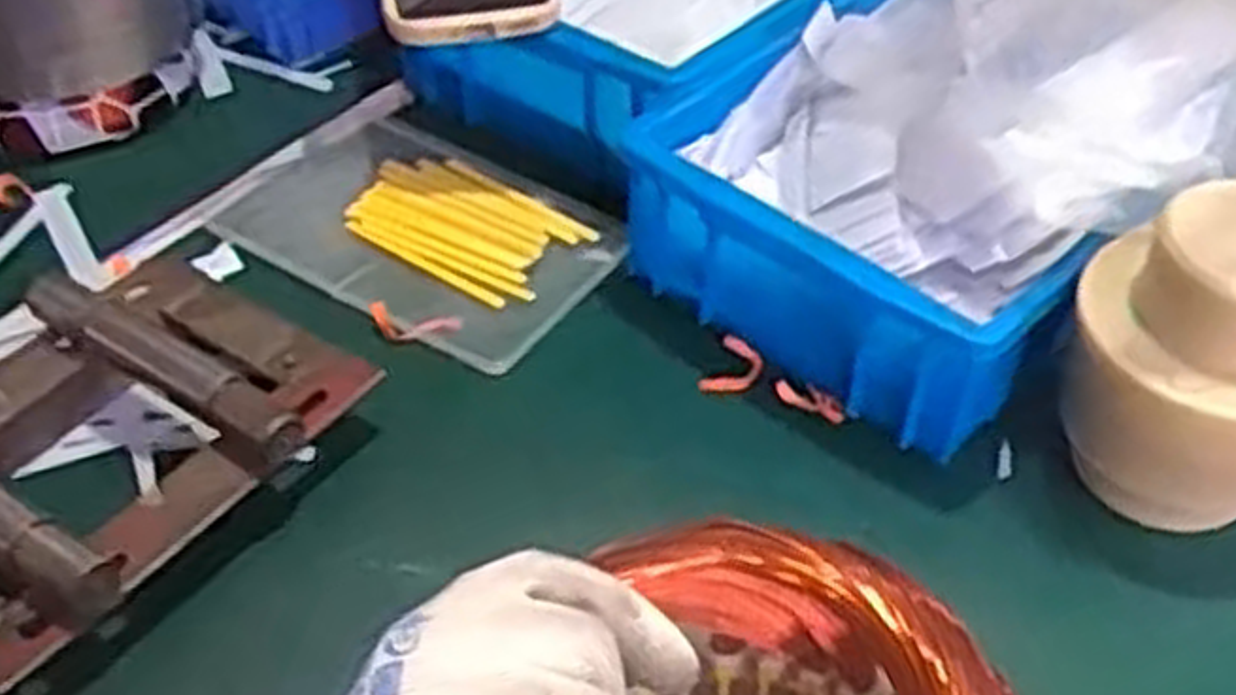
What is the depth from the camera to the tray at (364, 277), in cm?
72.4
